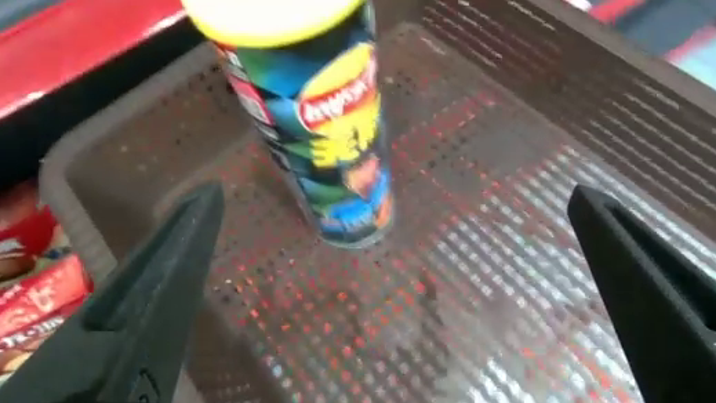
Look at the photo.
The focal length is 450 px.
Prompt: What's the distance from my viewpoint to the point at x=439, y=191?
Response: Approx. 14.4 inches.

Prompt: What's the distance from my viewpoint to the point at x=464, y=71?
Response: Approx. 16.1 inches.

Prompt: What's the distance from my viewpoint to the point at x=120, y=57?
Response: Approx. 12.8 inches.

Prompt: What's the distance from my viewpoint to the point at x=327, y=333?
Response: Approx. 12.8 inches.

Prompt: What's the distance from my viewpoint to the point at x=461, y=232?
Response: Approx. 13.7 inches.

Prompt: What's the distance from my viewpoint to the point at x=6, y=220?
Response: Approx. 23.9 inches.

